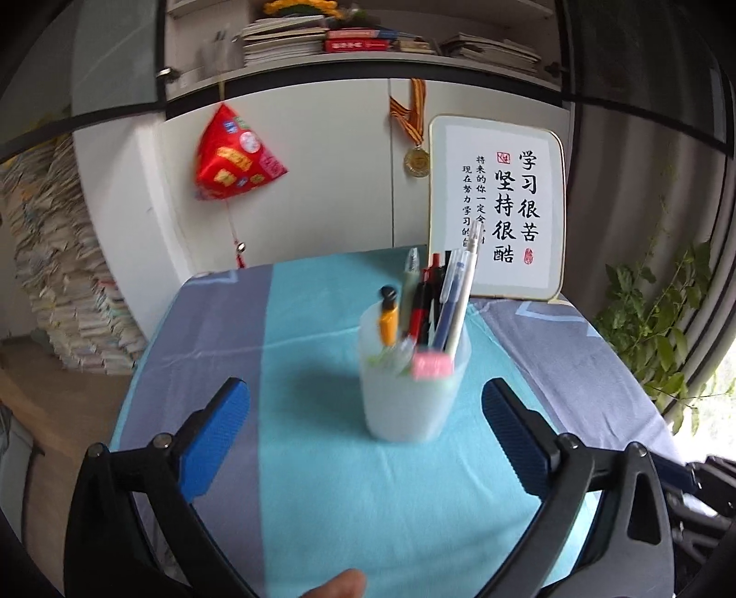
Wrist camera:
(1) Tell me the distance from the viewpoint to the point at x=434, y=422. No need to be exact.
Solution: Estimated at 19 cm.
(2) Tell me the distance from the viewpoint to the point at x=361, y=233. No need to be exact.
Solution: Estimated at 65 cm.
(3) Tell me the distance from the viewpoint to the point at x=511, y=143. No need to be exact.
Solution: Estimated at 29 cm.
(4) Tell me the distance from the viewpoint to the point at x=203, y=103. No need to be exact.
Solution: Estimated at 42 cm.
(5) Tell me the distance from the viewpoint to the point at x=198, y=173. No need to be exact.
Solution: Estimated at 36 cm.
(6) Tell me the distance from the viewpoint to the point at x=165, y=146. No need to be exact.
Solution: Estimated at 44 cm.
